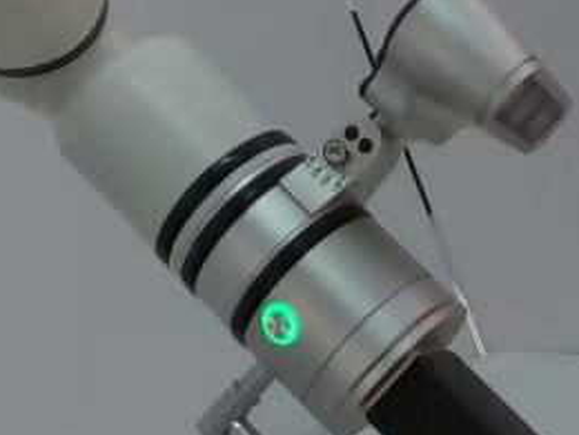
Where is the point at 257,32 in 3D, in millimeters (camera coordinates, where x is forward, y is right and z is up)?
(1009, -24, 138)

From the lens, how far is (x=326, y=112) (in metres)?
1.026

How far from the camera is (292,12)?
1.020 metres

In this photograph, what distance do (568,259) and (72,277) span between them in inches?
13.55

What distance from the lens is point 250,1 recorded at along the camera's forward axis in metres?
1.008

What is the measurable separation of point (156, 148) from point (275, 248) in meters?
0.051

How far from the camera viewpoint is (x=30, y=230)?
94.1 centimetres

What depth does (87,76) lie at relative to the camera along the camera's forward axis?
445 mm

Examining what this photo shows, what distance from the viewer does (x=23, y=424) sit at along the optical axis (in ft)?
3.067

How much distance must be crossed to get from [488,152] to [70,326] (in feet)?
1.043

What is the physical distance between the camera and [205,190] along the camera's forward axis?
429mm

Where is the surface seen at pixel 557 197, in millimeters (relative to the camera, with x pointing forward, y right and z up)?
(907, 183, 14)

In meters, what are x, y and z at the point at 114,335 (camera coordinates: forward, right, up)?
(0.959, -0.122, -0.083)

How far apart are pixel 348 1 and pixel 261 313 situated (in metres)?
0.643

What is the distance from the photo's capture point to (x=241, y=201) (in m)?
0.427

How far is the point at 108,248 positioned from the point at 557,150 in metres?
0.321

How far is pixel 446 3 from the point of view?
450 mm

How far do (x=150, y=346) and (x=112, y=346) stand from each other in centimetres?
2.7
